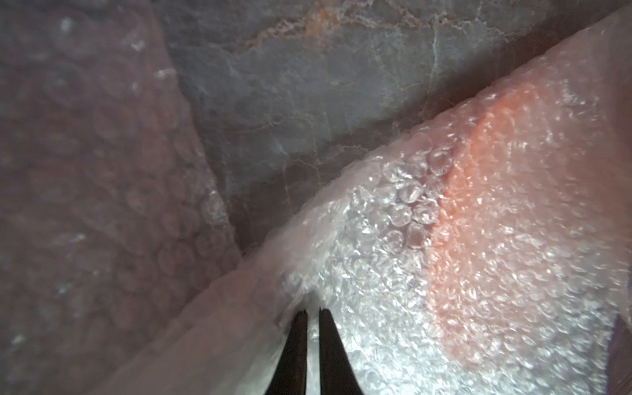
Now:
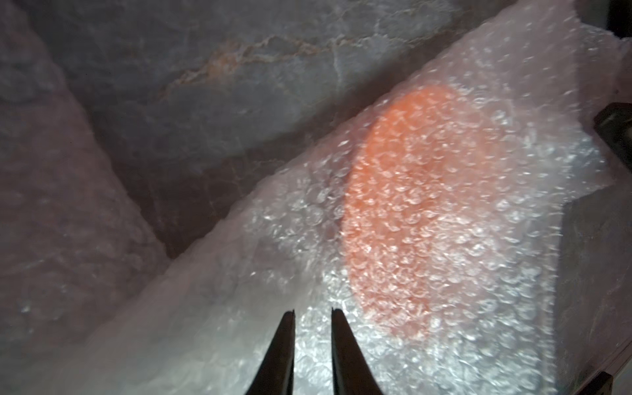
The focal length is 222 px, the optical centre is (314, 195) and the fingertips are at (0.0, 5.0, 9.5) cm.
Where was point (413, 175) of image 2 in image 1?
[506, 186]
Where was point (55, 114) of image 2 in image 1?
[131, 36]
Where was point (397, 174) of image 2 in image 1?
[492, 183]
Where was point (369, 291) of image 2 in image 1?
[441, 308]
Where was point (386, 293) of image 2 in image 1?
[454, 310]
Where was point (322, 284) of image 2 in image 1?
[395, 294]
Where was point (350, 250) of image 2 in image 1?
[434, 262]
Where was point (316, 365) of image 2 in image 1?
[382, 384]
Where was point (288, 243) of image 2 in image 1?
[369, 241]
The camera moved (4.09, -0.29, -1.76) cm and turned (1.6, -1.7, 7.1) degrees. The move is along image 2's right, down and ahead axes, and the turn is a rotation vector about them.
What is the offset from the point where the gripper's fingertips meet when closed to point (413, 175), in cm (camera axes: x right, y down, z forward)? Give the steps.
Match in image 1: (506, 186)
Lens distortion: small
Corrected for the turn = (506, 186) rotated by (-1.6, 1.7, -7.1) degrees = (515, 167)
Disparity in x = 515 - 413 = 102 px
Pixels from centre = 515 - 314 = 201 px
Depth = (focal length × move right - pixels from centre × move ahead) / disparity = (222 × 4.09 - 201 × (-1.76)) / 102 = (907.98 - (-353.76)) / 102 = 1261.74 / 102 = 12.4 cm
Right of the camera = (x - centre x) × depth / focal length = (413 - 314) × 12.4 / 222 = 5.5 cm
Down from the camera = (y - centre y) × depth / focal length = (175 - 195) × 12.4 / 222 = -1.1 cm
From the fingertips = (right, down, depth) - fingertips = (5.5, -1.1, 12.4) - (0.0, 5.0, 9.5) = (5.5, -6.1, 2.9) cm
Between the fingers? no
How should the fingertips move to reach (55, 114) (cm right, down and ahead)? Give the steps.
Match in image 1: (131, 36)
Lens distortion: small
Corrected for the turn = (131, 36) rotated by (-1.6, 1.7, -7.1) degrees = (128, 71)
Disparity in x = 128 - 55 = 73 px
Pixels from centre = 128 - 314 = -186 px
Depth = (focal length × move right - pixels from centre × move ahead) / disparity = (222 × 4.09 - (-186) × (-1.76)) / 73 = (907.98 - 327.36) / 73 = 580.62 / 73 = 8.0 cm
Right of the camera = (x - centre x) × depth / focal length = (55 - 314) × 8.0 / 222 = -9.3 cm
Down from the camera = (y - centre y) × depth / focal length = (114 - 195) × 8.0 / 222 = -2.9 cm
From the fingertips = (right, down, depth) - fingertips = (-9.3, -2.9, 8.0) - (0.0, 5.0, 9.5) = (-9.3, -7.9, -1.5) cm
Between the fingers? no
